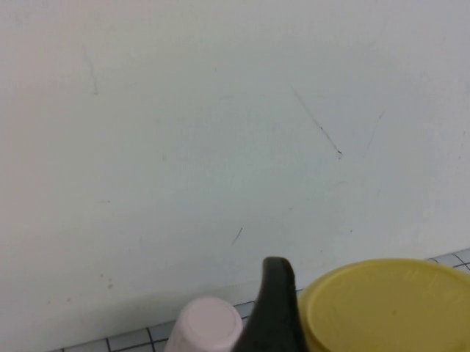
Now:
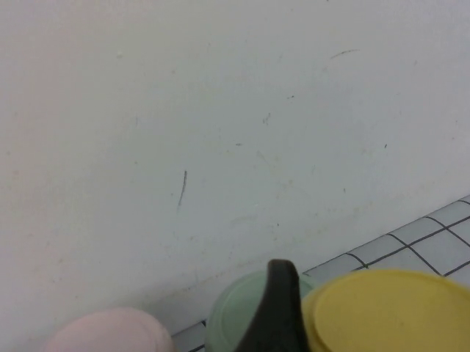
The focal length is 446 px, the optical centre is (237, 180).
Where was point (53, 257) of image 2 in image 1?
[160, 267]
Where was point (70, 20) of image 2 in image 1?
[215, 161]
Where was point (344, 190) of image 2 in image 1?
[323, 259]
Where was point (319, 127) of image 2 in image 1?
[319, 224]
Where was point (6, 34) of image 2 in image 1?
[185, 163]
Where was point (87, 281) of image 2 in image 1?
[171, 283]
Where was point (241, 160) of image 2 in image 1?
[272, 235]
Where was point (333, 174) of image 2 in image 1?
[319, 250]
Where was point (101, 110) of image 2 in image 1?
[212, 201]
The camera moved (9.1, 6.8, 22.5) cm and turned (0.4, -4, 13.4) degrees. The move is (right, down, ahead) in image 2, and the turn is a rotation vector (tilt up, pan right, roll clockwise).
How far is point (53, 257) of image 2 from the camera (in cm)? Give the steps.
Same point in image 1: (160, 267)
Lens distortion: small
With the camera's turn undone = (160, 267) rotated by (-0.4, 4, -13.4) degrees = (214, 281)
Disparity in x = 214 - 53 = 161 px
Pixels from centre = 214 - 237 = -23 px
Depth = (focal length × move right - pixels from centre × move ahead) / disparity = (446 × 9.1 - (-23) × 22.5) / 161 = (4058.6 - (-517.5)) / 161 = 4576.1 / 161 = 28.4 cm
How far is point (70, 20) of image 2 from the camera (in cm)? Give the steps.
Same point in image 1: (215, 161)
Lens distortion: small
With the camera's turn undone = (215, 161) rotated by (-0.4, 4, -13.4) degrees = (242, 166)
Disparity in x = 242 - 70 = 172 px
Pixels from centre = 242 - 237 = 5 px
Depth = (focal length × move right - pixels from centre × move ahead) / disparity = (446 × 9.1 - 5 × 22.5) / 172 = (4058.6 - 112.5) / 172 = 3946.1 / 172 = 22.9 cm
